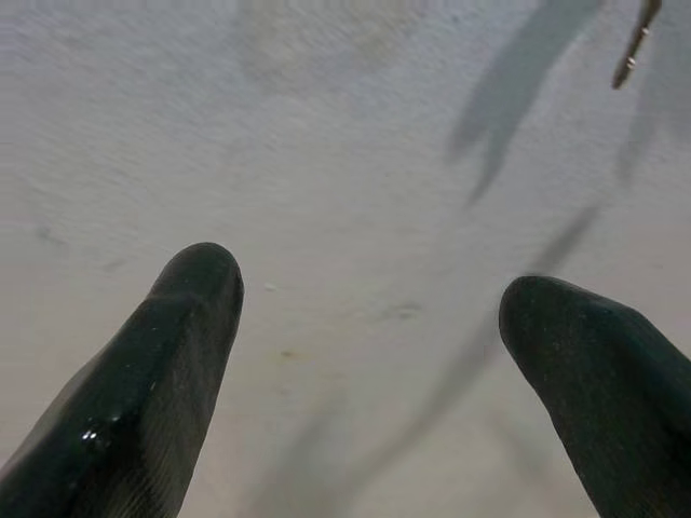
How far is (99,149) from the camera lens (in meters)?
0.170

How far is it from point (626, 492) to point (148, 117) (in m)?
0.180

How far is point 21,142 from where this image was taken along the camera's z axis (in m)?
0.161

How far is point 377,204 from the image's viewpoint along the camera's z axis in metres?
0.220

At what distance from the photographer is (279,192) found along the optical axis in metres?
0.201

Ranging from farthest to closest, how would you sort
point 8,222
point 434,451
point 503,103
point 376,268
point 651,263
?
1. point 434,451
2. point 651,263
3. point 376,268
4. point 503,103
5. point 8,222

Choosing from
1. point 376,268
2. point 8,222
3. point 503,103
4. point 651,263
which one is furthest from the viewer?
point 651,263

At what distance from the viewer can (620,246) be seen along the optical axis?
0.948ft

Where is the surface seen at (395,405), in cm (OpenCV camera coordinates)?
(3.5, 11.1, 33.2)

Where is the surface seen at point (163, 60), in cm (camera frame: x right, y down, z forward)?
(-6.7, -7.1, 15.8)

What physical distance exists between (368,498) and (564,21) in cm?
40.8

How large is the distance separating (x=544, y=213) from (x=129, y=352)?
24.3cm

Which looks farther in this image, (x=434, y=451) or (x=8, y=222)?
(x=434, y=451)

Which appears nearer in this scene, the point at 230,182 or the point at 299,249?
the point at 230,182

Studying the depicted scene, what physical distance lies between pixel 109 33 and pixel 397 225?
0.483ft

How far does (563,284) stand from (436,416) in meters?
0.298

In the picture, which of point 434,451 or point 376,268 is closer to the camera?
point 376,268

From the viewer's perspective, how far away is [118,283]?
20.6cm

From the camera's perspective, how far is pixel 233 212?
7.90 inches

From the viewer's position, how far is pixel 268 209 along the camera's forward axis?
0.672ft

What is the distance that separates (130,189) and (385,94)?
115 millimetres

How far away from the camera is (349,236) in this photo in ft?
0.744

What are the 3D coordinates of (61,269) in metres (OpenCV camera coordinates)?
(-0.128, 0.005, 0.194)
